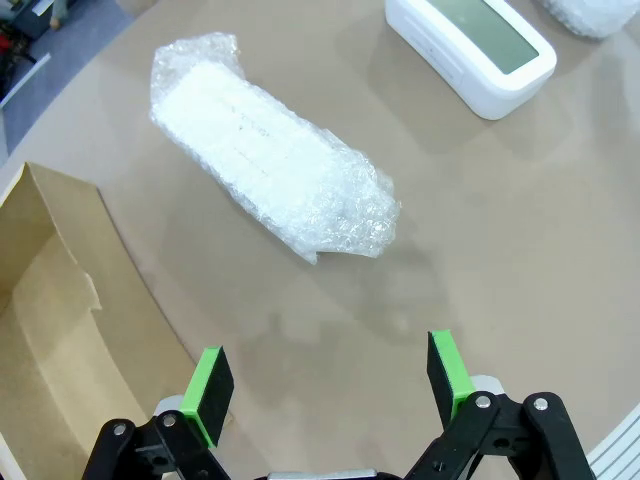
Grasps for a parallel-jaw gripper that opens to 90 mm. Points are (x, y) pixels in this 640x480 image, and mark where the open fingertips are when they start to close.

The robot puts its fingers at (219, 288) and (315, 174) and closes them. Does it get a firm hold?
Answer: No

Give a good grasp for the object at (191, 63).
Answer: [[216, 202], [311, 113]]

